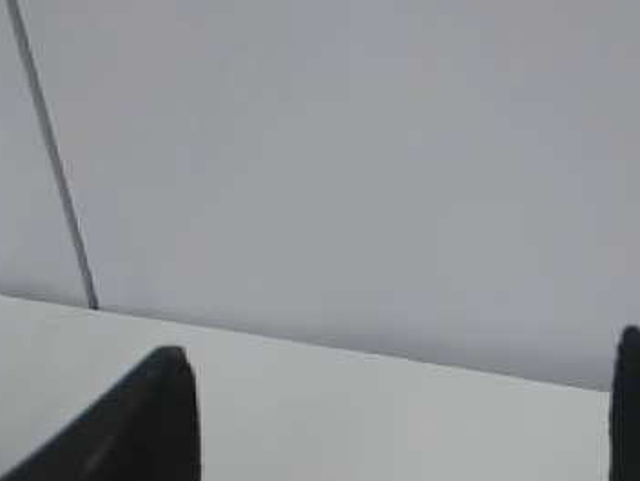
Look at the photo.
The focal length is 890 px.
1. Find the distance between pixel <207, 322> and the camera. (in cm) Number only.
58.4
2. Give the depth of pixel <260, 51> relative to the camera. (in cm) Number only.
45.9
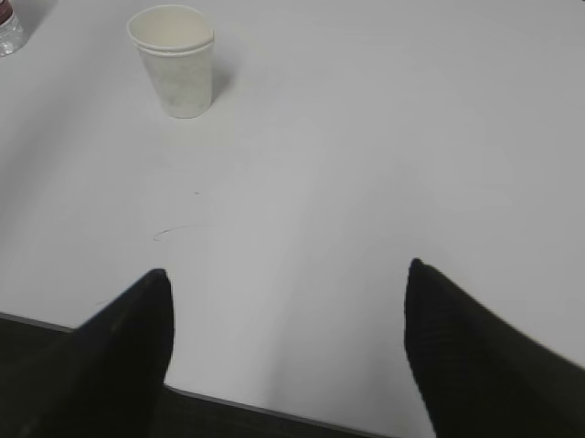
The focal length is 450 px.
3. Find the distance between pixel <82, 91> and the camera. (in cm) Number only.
48.7
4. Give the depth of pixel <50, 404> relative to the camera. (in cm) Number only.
6.4
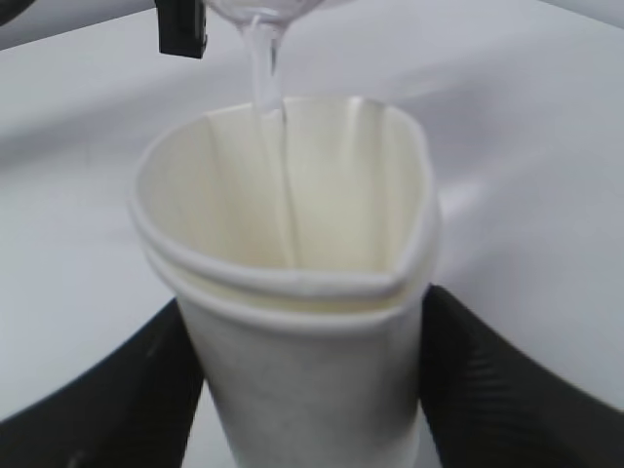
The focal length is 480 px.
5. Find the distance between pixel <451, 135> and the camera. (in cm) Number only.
32.1
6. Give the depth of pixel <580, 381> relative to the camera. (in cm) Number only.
18.5
